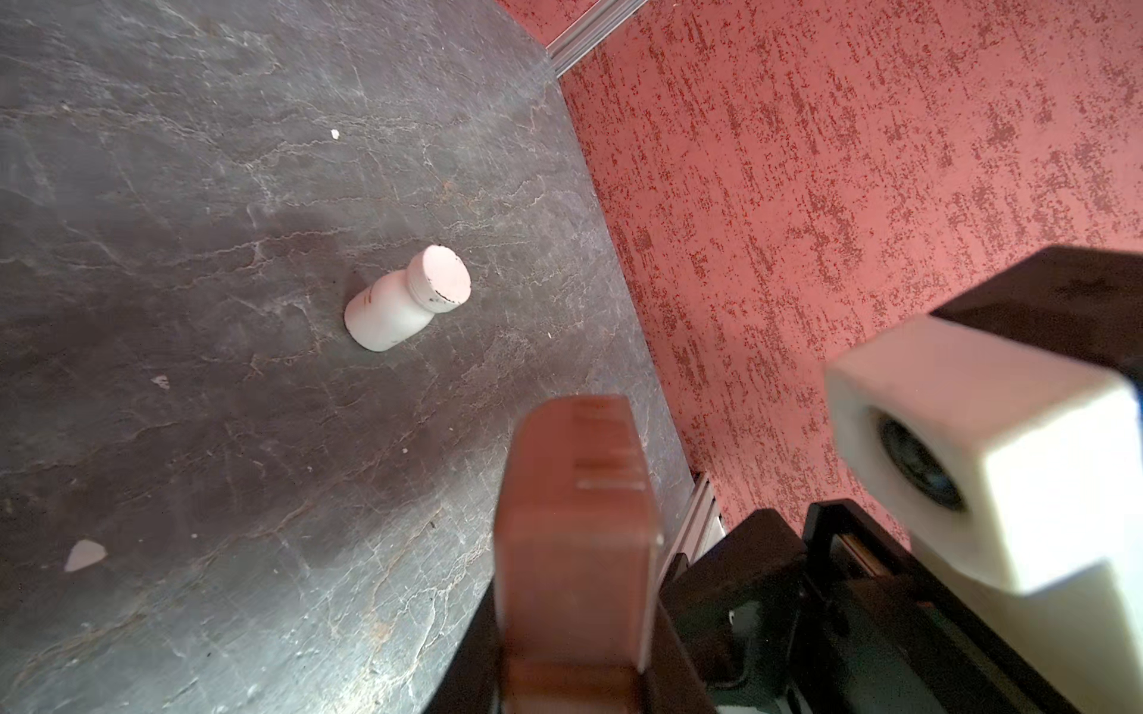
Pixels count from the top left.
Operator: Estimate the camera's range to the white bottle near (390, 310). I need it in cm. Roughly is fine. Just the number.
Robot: 22
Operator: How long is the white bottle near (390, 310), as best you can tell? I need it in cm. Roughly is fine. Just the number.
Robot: 8
